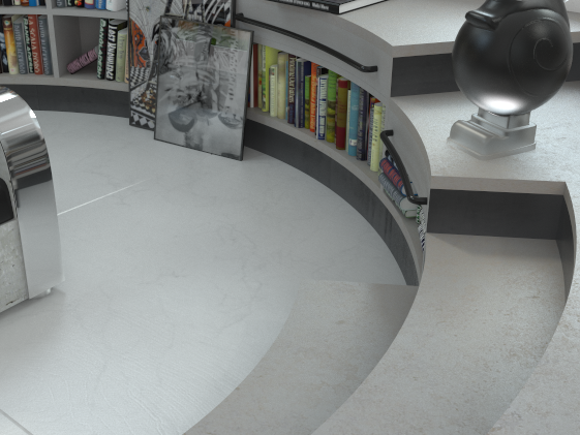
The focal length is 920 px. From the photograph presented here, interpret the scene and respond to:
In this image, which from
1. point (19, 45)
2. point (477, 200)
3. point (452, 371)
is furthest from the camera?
point (19, 45)

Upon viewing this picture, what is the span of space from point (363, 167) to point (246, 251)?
574mm

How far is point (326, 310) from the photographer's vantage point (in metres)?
2.55

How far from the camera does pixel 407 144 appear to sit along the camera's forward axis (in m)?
2.95

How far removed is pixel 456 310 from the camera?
223 centimetres

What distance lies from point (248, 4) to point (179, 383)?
6.16 ft

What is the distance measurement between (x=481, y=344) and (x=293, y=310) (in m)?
0.61

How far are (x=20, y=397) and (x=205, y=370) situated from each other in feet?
1.70

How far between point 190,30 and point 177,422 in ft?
6.81

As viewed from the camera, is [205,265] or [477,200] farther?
[205,265]

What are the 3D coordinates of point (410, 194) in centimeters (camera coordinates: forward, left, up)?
(264, -34, 6)

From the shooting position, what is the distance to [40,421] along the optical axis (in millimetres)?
2351

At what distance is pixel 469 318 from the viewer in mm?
2197

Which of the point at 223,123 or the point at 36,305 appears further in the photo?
the point at 223,123

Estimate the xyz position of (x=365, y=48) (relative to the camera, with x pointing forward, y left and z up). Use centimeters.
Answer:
(325, -26, 59)

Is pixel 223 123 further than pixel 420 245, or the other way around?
pixel 223 123

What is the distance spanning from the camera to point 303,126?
12.6ft

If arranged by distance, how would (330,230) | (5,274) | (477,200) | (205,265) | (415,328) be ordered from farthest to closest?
(330,230) > (205,265) > (5,274) > (477,200) > (415,328)

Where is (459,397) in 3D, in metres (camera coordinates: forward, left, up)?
(1.92, -0.35, -0.37)

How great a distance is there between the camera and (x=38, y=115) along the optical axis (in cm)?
448

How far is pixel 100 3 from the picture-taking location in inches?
167

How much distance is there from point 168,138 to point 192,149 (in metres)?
0.14

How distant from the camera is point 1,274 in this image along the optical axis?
2722mm
